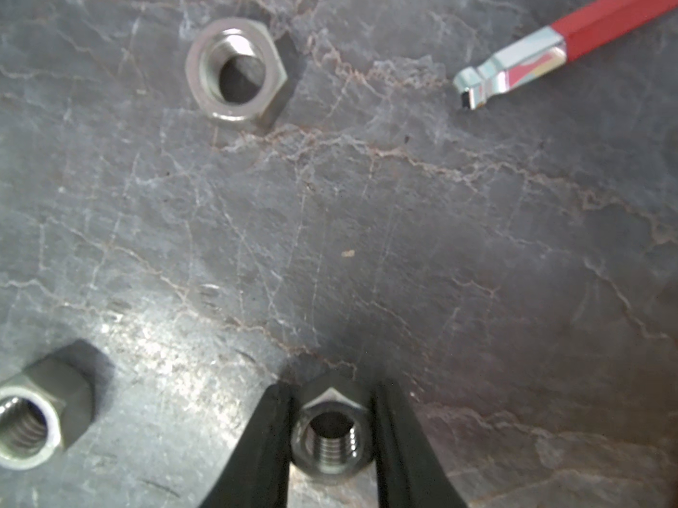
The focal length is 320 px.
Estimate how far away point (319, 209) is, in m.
0.10
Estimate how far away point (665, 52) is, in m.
0.09
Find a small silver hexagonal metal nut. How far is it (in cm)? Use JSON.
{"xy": [330, 434], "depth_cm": 9.9}
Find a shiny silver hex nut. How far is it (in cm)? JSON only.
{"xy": [32, 420], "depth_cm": 9.8}
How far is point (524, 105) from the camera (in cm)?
9.4
